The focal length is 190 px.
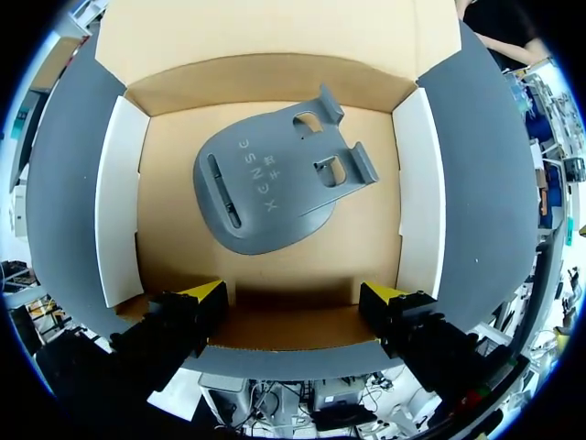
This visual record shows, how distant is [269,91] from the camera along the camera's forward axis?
0.097m

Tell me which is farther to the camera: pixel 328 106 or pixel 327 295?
pixel 327 295

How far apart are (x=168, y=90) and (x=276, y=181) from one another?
0.303ft

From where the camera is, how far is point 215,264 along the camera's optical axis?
0.108 meters

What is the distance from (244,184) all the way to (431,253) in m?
0.102

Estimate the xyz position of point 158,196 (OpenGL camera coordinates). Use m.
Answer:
(-0.091, 0.012, -0.106)

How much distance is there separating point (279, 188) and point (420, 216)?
0.079 m

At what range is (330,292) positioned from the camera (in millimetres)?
112

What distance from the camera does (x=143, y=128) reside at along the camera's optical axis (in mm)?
100

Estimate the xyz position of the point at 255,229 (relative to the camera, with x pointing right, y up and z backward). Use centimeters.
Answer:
(-1.9, -0.7, -9.2)

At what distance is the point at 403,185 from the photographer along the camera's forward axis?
109 millimetres

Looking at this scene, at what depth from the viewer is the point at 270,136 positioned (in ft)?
0.293

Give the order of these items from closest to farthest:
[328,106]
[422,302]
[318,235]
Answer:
[422,302], [328,106], [318,235]

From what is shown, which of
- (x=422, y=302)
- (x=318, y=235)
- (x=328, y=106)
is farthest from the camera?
(x=318, y=235)

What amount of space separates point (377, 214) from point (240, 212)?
8.2 centimetres

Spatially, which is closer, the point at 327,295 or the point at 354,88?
the point at 354,88

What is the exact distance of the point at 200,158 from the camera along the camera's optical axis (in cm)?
8.9

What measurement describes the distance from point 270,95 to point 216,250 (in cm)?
10.0

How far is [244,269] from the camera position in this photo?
4.31 inches

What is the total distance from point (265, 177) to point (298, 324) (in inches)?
3.13

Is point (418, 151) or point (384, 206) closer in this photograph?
point (418, 151)

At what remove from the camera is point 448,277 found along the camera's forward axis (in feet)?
0.392

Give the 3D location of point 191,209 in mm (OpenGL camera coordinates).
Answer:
(-63, 4, -107)
